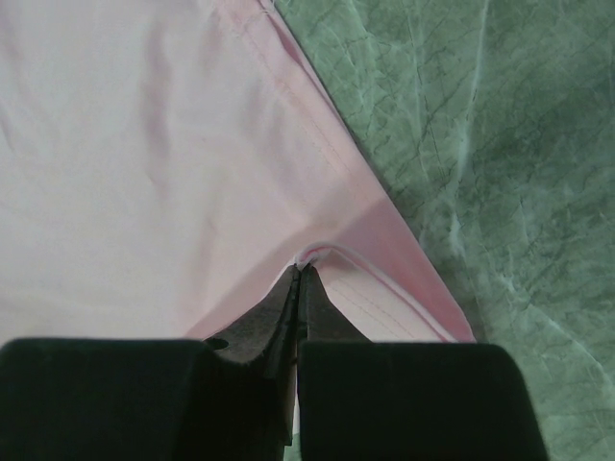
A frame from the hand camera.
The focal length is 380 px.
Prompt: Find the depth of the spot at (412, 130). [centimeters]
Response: I'd estimate 18 cm.

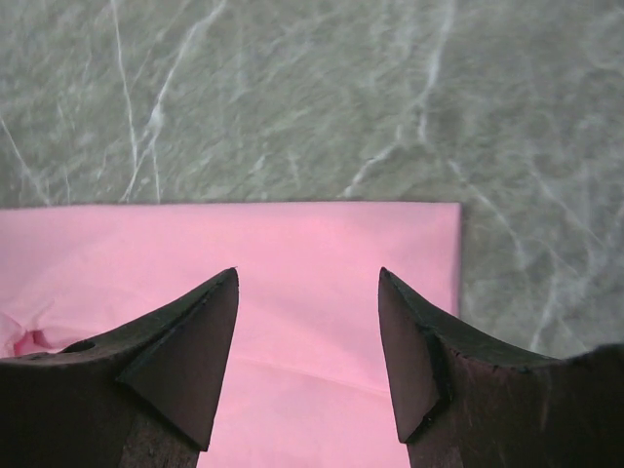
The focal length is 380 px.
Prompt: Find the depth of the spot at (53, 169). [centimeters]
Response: I'd estimate 35 cm.

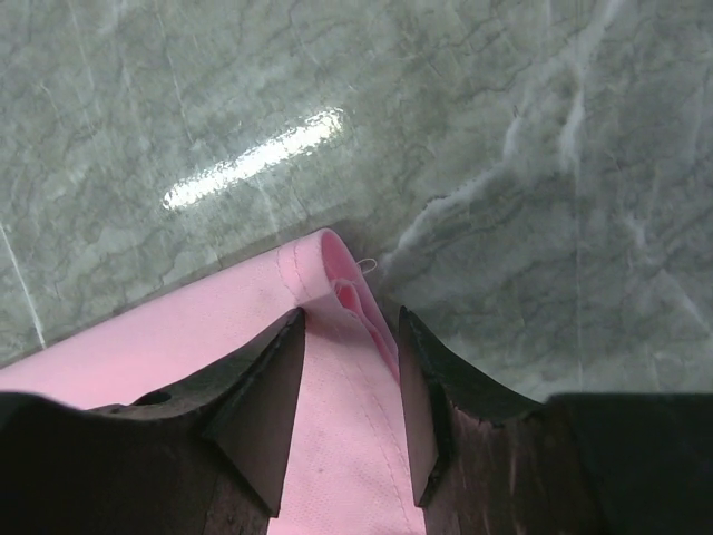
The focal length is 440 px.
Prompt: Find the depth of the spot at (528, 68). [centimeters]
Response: I'd estimate 12 cm.

